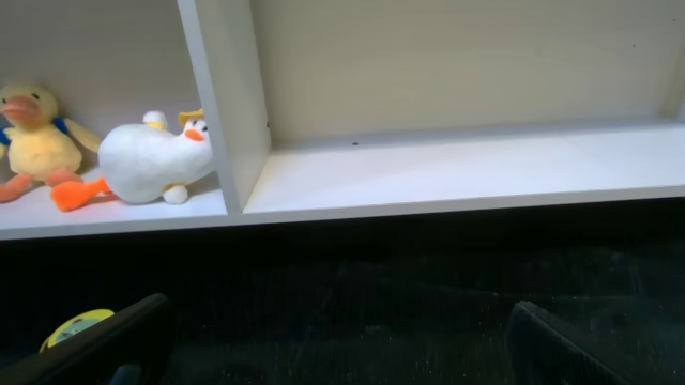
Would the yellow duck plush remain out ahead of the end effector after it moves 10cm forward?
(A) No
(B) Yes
B

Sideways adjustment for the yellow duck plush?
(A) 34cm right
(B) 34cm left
B

